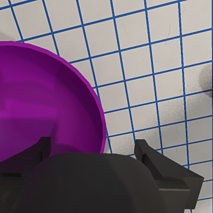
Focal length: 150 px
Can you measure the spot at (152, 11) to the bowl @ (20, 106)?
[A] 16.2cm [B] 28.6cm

[A]

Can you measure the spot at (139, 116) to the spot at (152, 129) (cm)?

2.3cm.

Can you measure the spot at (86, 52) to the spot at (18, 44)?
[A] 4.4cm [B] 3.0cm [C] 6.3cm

[C]

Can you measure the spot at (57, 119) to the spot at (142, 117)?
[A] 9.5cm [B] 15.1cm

[A]

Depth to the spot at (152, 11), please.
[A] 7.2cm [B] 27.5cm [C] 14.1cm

[C]

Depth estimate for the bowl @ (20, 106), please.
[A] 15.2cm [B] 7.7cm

[A]

